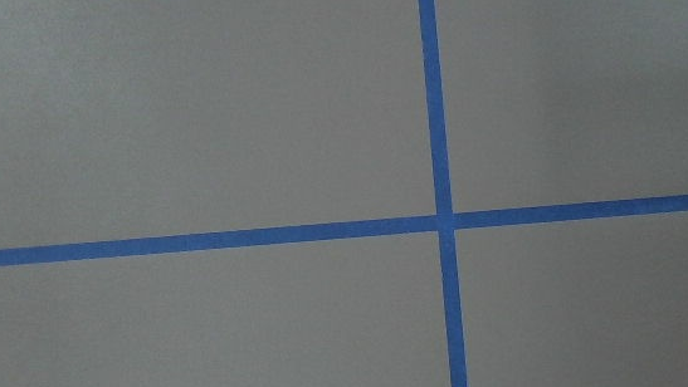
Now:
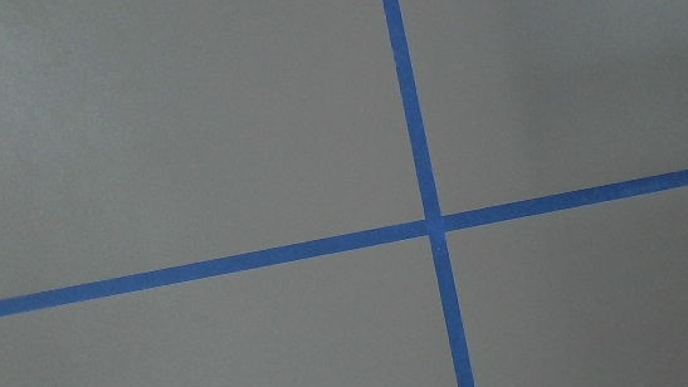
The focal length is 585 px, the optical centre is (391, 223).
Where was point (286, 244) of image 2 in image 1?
[295, 224]
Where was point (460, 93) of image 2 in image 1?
[485, 92]
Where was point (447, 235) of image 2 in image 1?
[456, 233]
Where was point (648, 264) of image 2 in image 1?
[652, 283]
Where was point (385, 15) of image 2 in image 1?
[418, 6]
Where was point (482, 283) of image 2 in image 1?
[486, 284]
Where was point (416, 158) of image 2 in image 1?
[434, 153]
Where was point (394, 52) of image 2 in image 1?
[423, 43]
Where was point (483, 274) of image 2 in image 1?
[488, 275]
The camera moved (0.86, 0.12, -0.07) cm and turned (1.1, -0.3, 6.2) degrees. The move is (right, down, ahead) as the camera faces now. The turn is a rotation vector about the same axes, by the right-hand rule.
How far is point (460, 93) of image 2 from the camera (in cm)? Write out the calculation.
Match in image 1: (485, 92)
Lens distortion: small
Without the rotation = (485, 92) rotated by (-1.1, 0.3, -6.2) degrees = (474, 94)
Shift in x = 474 - 460 = 14 px
Pixels from centre = 474 - 391 = 83 px
Depth = (focal length · move right - pixels from centre · move ahead) / shift = (585 · 0.86 - 83 · (-0.07)) / 14 = (503.1 - (-5.81)) / 14 = 508.91 / 14 = 36.4 cm
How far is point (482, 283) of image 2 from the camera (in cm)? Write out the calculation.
Match in image 1: (486, 284)
Lens distortion: small
Without the rotation = (486, 284) rotated by (-1.1, 0.3, -6.2) degrees = (496, 285)
Shift in x = 496 - 482 = 14 px
Pixels from centre = 496 - 391 = 105 px
Depth = (focal length · move right - pixels from centre · move ahead) / shift = (585 · 0.86 - 105 · (-0.07)) / 14 = (503.1 - (-7.35)) / 14 = 510.45 / 14 = 36.5 cm
